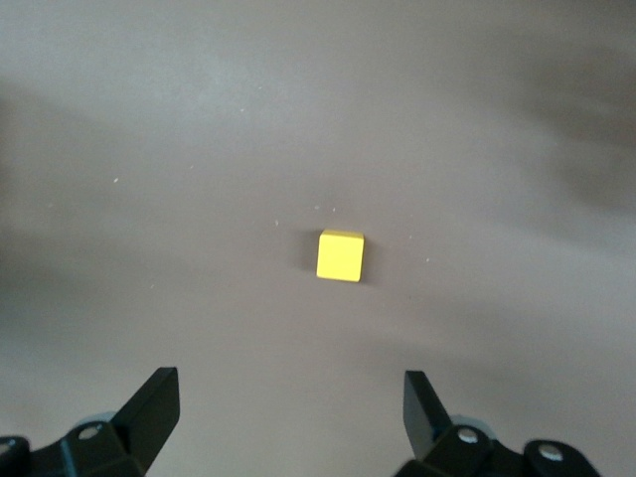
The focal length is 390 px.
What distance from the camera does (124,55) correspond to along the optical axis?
47.4 centimetres

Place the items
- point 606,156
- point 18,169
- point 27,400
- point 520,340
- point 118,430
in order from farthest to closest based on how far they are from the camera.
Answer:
point 27,400 > point 18,169 > point 520,340 > point 606,156 > point 118,430

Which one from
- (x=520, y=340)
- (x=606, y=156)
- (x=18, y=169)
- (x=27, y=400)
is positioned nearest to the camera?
(x=606, y=156)

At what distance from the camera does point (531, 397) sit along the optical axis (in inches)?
19.27

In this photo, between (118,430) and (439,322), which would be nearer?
(118,430)

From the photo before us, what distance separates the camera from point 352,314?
0.497 meters

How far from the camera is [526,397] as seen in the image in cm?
49.0

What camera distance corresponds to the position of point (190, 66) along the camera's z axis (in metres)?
0.467

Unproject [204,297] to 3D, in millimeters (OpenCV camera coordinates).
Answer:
(-156, 77, 514)

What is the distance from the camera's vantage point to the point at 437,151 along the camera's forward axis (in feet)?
1.490

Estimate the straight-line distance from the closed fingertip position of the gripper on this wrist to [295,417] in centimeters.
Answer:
41.0

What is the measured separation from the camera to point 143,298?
52.3cm

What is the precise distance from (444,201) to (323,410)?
0.321 m

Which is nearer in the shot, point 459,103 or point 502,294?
point 459,103

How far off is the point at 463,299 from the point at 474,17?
0.328 meters

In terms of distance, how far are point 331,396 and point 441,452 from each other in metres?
0.448

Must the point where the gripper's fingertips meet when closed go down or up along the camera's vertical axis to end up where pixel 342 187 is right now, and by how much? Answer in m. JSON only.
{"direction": "up", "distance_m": 0.124}

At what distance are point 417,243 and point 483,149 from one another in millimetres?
134

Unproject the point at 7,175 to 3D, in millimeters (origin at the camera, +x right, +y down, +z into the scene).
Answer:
(-423, -87, 515)

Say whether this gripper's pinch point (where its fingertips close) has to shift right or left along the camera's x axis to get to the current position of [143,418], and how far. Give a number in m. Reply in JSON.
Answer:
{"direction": "left", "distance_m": 0.045}

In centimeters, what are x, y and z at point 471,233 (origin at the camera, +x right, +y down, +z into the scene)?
(18.3, -0.9, 46.5)

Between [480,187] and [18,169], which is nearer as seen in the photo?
[480,187]

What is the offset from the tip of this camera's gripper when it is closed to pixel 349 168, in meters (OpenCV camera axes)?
(0.046, -0.147, 0.304)

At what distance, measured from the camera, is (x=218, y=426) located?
544 millimetres

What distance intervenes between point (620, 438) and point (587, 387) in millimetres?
81

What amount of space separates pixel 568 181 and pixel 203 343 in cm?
50.3

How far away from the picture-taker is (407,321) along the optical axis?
19.33 inches
